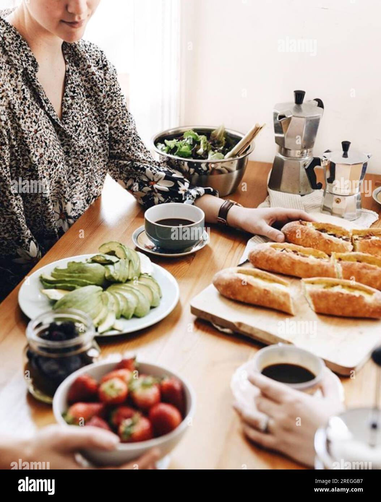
the white bowl of strawberries at pixel (127, 406)_width (m)	0.18
range the stainless steel salad bowl at pixel (205, 167) to the white plate at pixel (130, 325) (m)	0.53
distance from camera to the white bowl of strawberries at pixel (127, 406) (m)	1.09
the white plate at pixel (130, 325) distance from viewpoint (m)	1.31
longest extent of the white plate at pixel (130, 325) (m)	0.25
the stainless steel salad bowl at pixel (205, 167) depth value (m)	1.74
